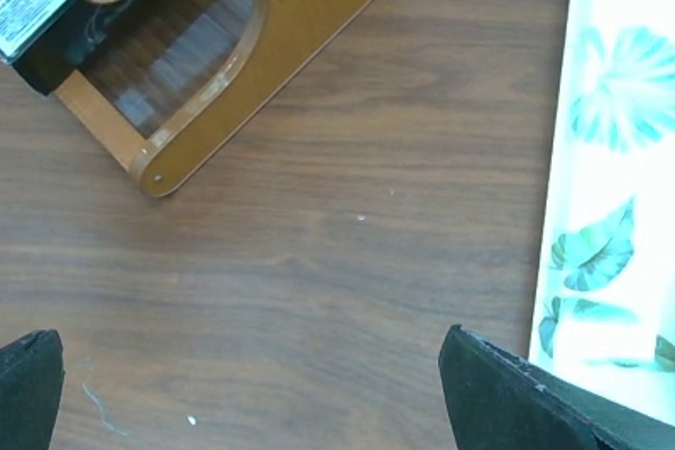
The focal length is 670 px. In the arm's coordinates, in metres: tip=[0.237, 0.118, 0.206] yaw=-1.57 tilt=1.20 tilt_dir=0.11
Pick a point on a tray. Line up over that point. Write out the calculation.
Tray: at (669, 131)
Spot straight below the gripper: (359, 418)
Gap right in the image ≈ 0.157 m
Gap up in the image ≈ 0.132 m
Image right, in the arm's axes = (cos(yaw), sin(yaw)) = (cos(-1.57), sin(-1.57)) = (0.001, -1.000)
Image up, in the arm's axes = (-sin(yaw), cos(yaw)) = (1.000, 0.001)
Move = gap right × image right + gap up × image up = 0.157 × (0.001, -1.000) + 0.132 × (1.000, 0.001) = (0.132, -0.157) m
Target = tip + move = (0.237, 0.118) + (0.132, -0.157) = (0.369, -0.039) m
Length of the move = √(0.132² + (-0.157)²) = 0.205 m
Lined up before moving (within 0.02 m)? 0.205 ≥ 0.02, so no
